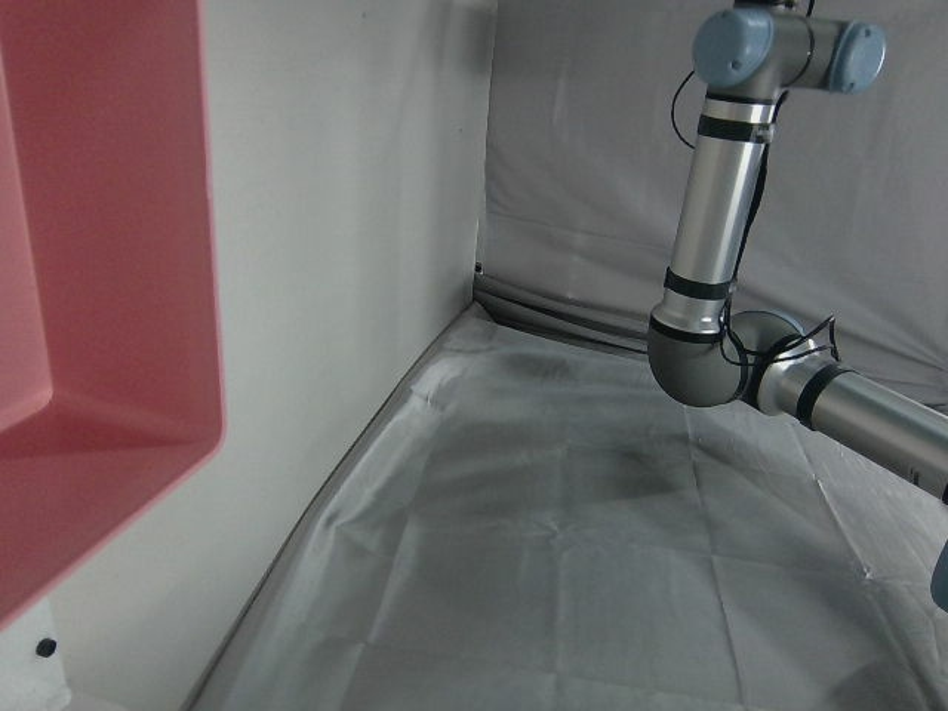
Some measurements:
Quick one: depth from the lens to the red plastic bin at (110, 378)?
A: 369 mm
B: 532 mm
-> A
